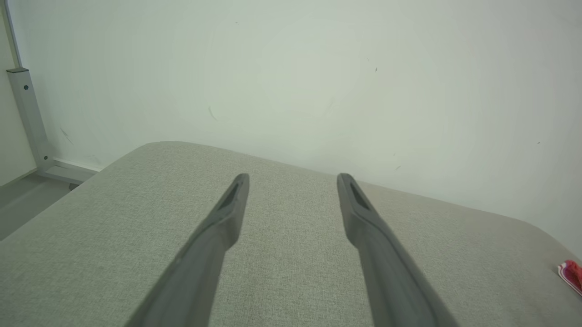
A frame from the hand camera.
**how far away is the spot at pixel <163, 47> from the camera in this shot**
About 53.2 centimetres.

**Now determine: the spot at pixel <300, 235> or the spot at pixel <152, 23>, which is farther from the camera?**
The spot at pixel <152, 23> is the farther one.

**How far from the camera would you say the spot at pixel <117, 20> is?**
I'd estimate 50.9 centimetres.

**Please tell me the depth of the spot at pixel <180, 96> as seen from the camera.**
58.4 centimetres from the camera.

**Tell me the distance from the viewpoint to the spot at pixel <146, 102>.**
Estimated at 59.3 centimetres.

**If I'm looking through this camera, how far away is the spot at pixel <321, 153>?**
The depth is 63.8 centimetres.

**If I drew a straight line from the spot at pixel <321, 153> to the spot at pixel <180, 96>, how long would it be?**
Roughly 41.5 centimetres in a straight line.

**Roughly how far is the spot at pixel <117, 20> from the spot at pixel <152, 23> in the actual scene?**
About 9.0 centimetres, straight-line.

